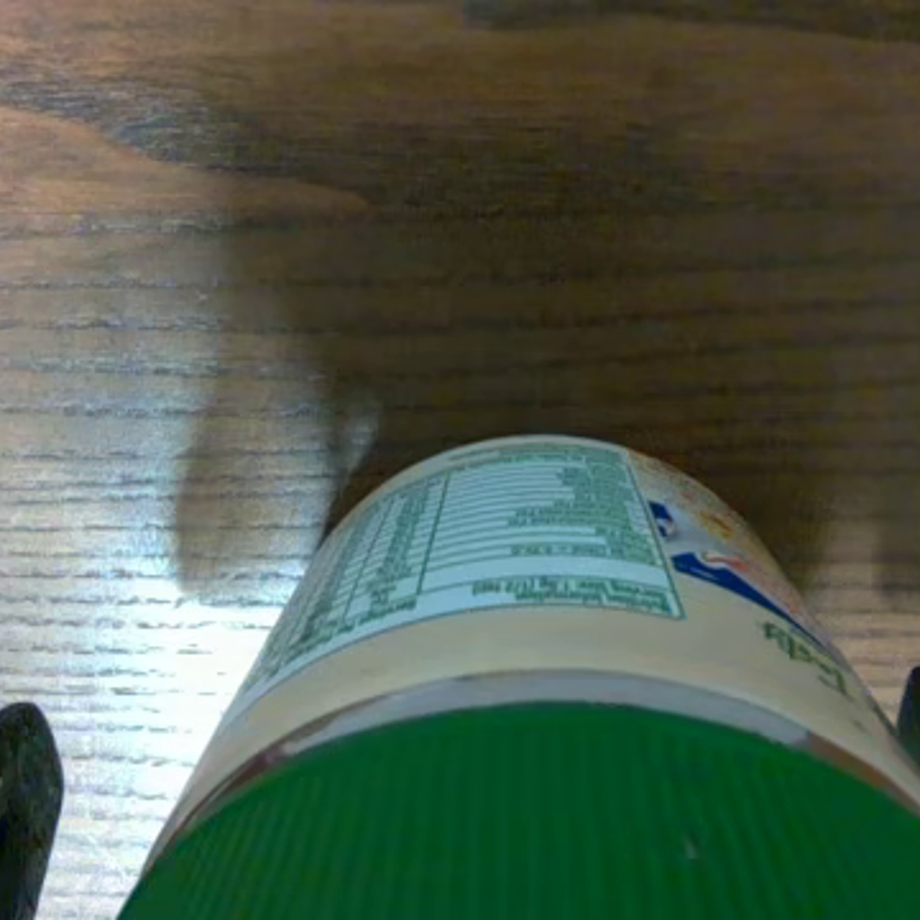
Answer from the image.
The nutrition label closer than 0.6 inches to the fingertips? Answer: No.
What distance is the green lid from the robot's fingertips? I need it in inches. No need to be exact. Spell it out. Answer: Two inches.
